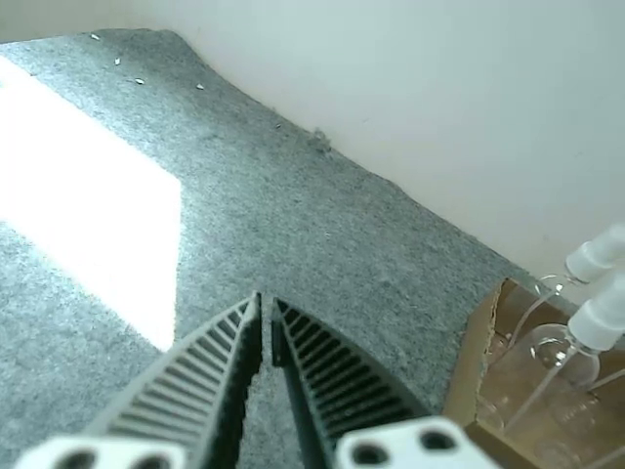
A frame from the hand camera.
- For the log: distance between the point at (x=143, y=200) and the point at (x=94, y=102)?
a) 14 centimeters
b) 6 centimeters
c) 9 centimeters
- a
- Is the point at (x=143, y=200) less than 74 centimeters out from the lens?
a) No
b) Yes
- b
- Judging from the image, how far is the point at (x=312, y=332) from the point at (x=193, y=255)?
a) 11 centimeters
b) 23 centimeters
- b
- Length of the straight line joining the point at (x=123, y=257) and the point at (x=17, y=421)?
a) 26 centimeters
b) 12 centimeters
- b
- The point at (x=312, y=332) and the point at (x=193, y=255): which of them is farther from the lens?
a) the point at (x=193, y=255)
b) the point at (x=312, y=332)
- a
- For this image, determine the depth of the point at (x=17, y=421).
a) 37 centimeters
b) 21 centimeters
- b
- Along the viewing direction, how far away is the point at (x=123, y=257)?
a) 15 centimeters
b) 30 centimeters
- b
